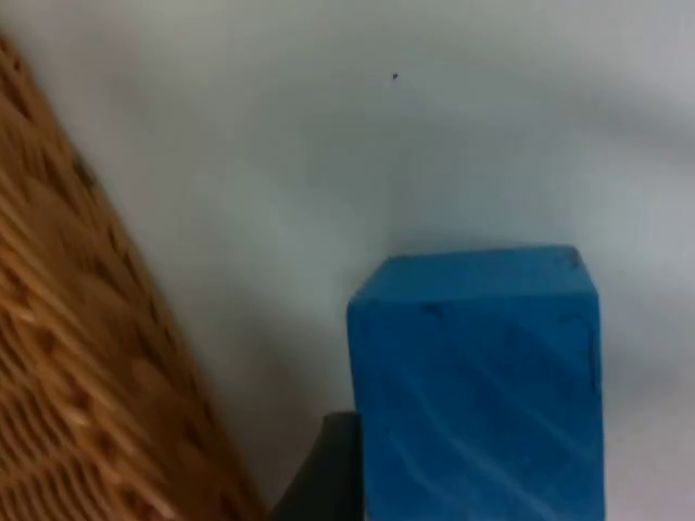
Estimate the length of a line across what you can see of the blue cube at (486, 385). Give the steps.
Real size ≈ 4.6 cm
Edge pixels: (355, 389), (601, 382)
Size in pixels = √((601 - 355)² + (389 - 382)²) = 246 px
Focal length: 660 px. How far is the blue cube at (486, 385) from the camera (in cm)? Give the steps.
Distance = focal length · real size / size in pixels = 660 · 4.6 / 246 = 12.3 cm
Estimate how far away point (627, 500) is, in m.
0.172
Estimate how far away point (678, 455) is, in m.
0.167
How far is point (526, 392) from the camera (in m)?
0.125
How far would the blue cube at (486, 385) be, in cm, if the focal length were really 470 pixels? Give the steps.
Distance = focal length · real size / size in pixels = 470 · 4.6 / 246 = 8.8 cm
